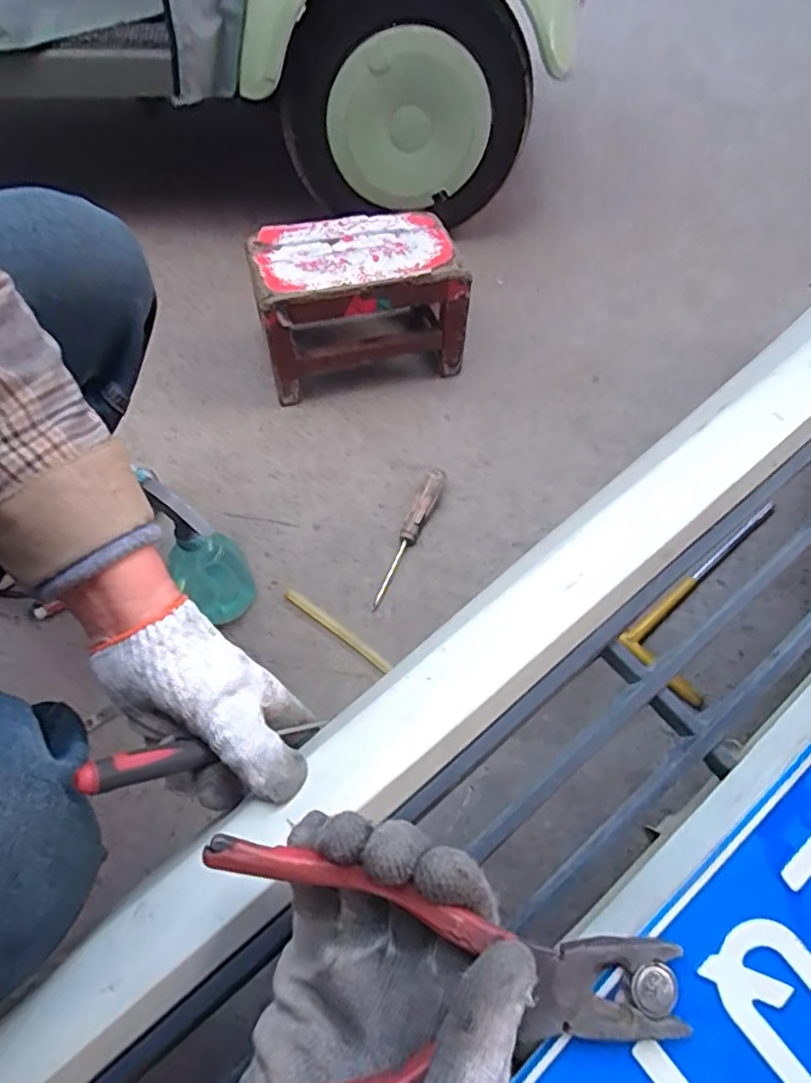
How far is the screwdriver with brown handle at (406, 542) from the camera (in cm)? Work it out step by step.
Edges: (442, 470), (372, 610)
True span ~ 19.1 cm
Apparent span = sqrt((442 - 372)**2 + (610 - 470)**2) = 157 px
Focal length ~ 630 px
Depth = focal length * true span / apparent span = 630 * 19.1 / 157 = 76.6 cm
